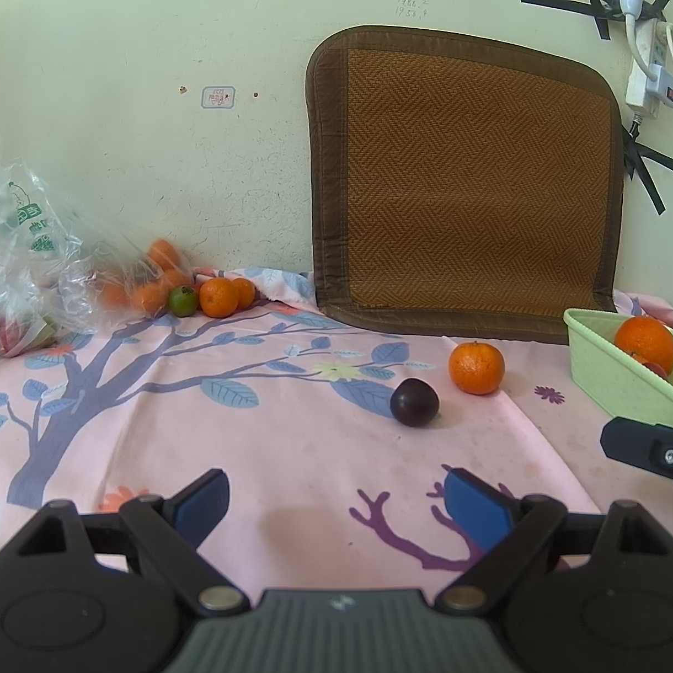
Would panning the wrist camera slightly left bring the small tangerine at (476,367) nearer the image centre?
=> no
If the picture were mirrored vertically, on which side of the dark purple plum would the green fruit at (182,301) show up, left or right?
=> left
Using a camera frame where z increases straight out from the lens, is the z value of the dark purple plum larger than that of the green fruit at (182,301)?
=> no
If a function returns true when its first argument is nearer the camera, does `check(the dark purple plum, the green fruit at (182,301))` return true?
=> yes
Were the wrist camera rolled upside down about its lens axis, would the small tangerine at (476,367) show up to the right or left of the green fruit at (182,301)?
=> left
